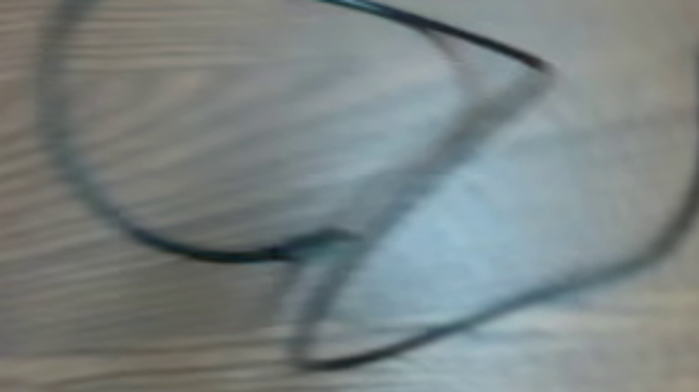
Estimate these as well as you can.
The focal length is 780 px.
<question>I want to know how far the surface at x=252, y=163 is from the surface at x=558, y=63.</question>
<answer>About 15.3 centimetres</answer>
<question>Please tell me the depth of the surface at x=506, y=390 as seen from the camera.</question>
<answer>About 35.3 centimetres</answer>
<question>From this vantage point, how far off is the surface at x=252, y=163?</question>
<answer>About 35.8 centimetres</answer>
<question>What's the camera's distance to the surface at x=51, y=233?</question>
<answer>About 35.1 centimetres</answer>
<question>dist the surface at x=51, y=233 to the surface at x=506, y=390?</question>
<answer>About 21.4 centimetres</answer>
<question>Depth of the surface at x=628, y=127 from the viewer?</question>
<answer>About 36.9 centimetres</answer>
